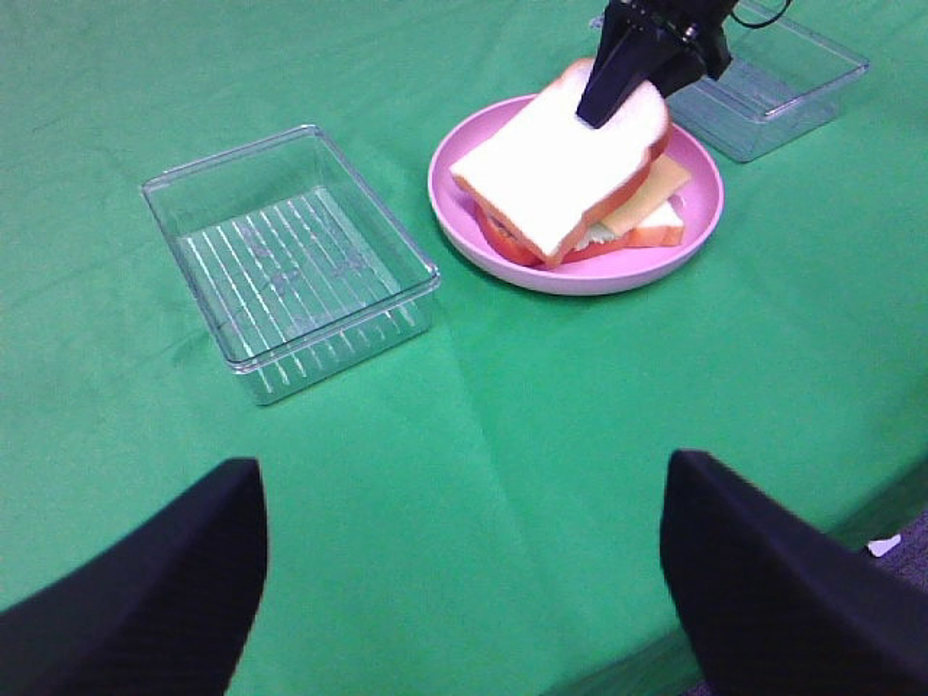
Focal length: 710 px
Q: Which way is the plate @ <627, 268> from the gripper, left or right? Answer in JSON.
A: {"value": "right"}
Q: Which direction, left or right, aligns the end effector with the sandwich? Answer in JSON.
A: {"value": "right"}
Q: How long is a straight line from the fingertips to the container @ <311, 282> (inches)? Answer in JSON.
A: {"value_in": 15.4}
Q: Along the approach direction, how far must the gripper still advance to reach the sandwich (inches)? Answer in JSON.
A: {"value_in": 14.3}
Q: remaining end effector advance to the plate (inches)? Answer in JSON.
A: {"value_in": 14.4}
